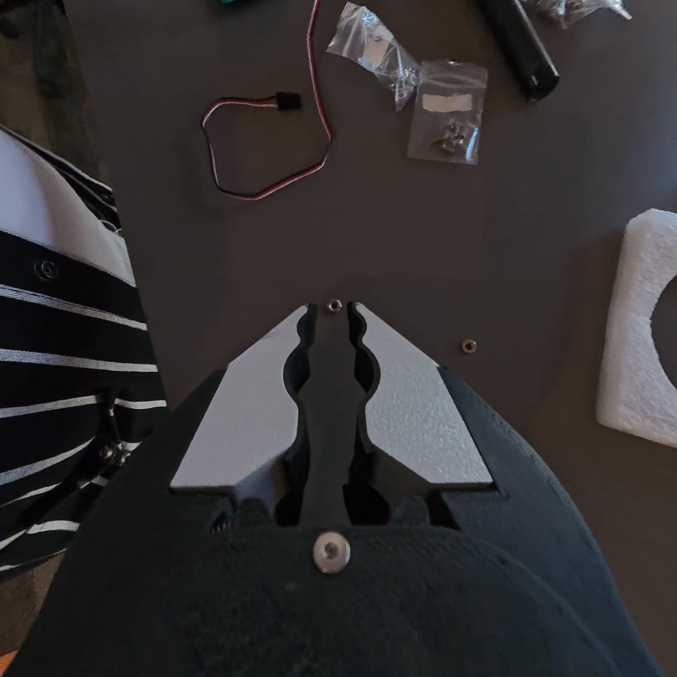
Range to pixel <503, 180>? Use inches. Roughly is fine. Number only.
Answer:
7
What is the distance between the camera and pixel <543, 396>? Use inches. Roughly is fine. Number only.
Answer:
6
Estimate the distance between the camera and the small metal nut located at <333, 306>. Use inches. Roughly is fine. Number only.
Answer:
7
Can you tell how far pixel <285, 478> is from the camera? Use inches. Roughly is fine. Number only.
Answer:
3
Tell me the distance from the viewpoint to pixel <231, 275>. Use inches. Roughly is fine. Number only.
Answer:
7
